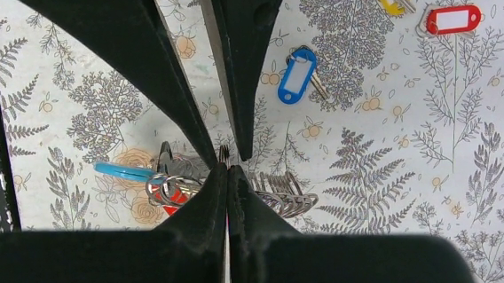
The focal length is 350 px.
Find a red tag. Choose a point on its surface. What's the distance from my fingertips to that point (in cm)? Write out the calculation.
Where the fingertips would meet: pixel (228, 170), depth ≈ 14.9 cm
Red tag: pixel (462, 19), depth ≈ 29.7 cm
Ahead = object depth - fingertip depth = 29.7 - 14.9 = 14.8 cm
Right of the fingertips ≈ 20.2 cm
Down from the fingertips ≈ -11.2 cm
Straight-line distance = √(ahead² + right² + down²) = √(14.8² + 20.2² + (-11.2)²) = 27.4 cm
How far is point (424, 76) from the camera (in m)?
0.312
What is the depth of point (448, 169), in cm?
33.9
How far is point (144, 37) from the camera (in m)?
0.086
